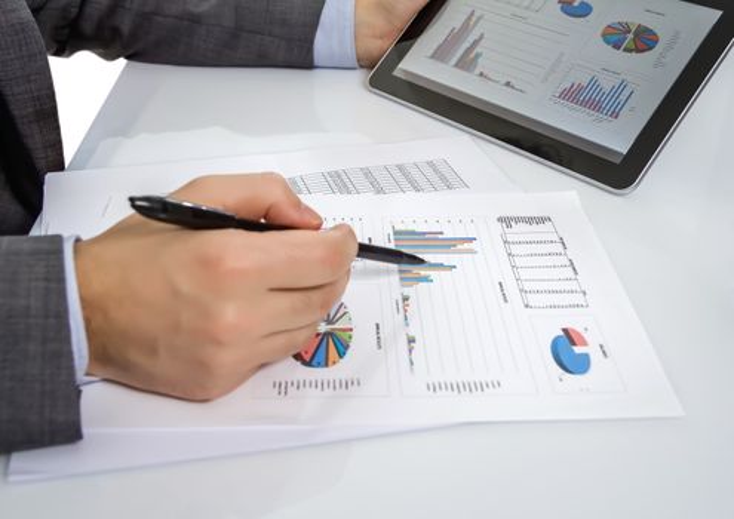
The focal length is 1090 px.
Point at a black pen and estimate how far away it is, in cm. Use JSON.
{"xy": [229, 220], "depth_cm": 50.6}
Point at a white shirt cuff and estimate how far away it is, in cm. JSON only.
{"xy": [76, 313], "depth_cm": 50.3}
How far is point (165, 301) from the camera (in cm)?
50.4
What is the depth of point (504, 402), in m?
0.514
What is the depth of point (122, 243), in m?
0.522
